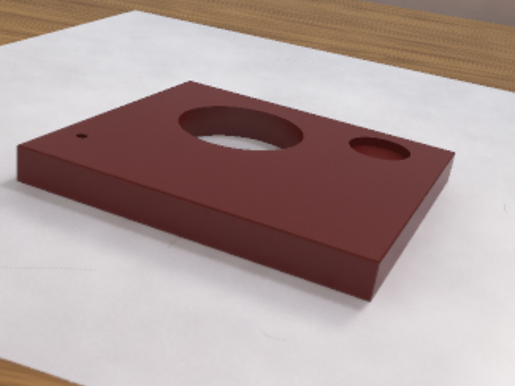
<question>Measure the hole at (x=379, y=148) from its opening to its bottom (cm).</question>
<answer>0.4</answer>
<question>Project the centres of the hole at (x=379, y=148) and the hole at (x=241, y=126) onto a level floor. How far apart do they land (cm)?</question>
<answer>5.4</answer>
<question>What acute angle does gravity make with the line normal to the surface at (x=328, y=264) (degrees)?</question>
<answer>90</answer>
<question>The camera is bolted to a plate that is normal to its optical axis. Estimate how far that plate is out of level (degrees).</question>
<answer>66</answer>
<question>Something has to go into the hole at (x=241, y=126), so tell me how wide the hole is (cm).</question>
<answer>4.9</answer>
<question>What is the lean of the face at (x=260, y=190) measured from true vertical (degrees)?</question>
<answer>90</answer>
